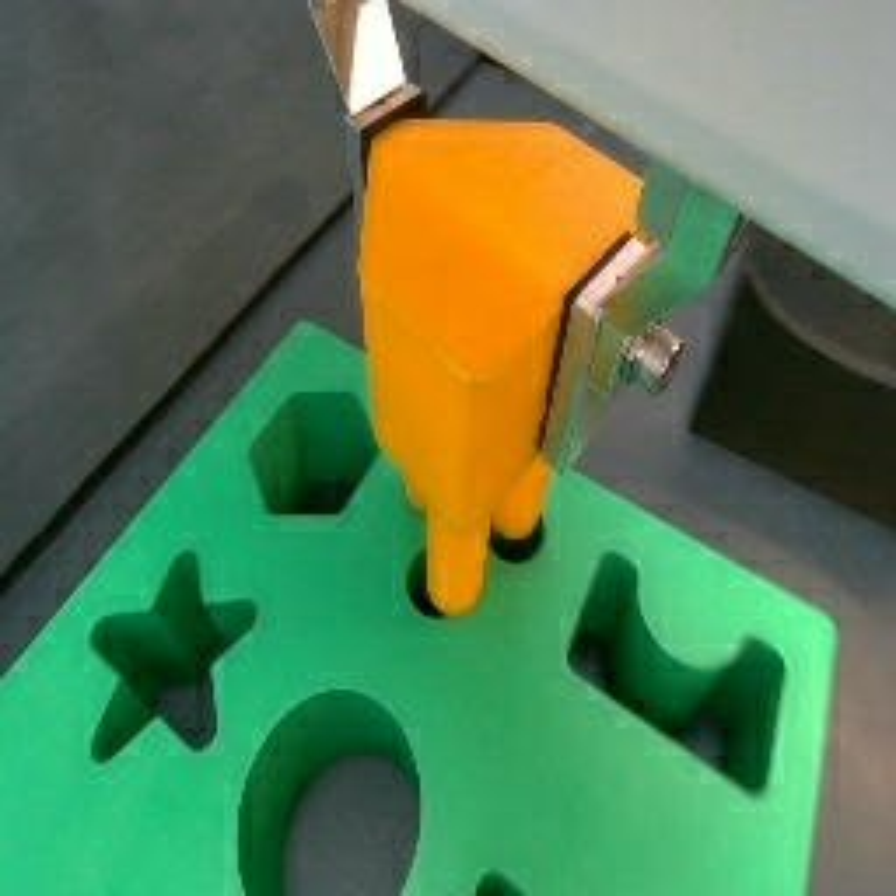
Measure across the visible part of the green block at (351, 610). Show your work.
Physical span ~ 25.2 cm
Edges: (64, 610), (813, 610)
Apparent span = 813 - 64 = 749 px
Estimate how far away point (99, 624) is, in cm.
18.6
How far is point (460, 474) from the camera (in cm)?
12.0
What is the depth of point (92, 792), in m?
0.16
